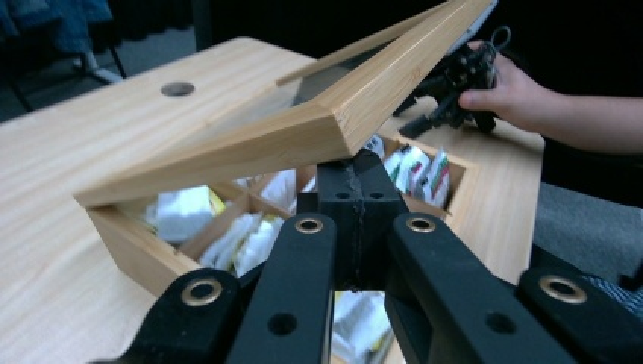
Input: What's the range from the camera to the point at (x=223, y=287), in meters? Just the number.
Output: 0.060
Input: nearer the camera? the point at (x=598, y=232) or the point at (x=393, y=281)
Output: point at (x=393, y=281)
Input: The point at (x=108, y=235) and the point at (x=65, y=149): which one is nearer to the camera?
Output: point at (x=108, y=235)
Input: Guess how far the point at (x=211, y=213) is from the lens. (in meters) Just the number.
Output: 0.250
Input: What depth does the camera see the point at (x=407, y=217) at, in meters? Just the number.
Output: 0.082
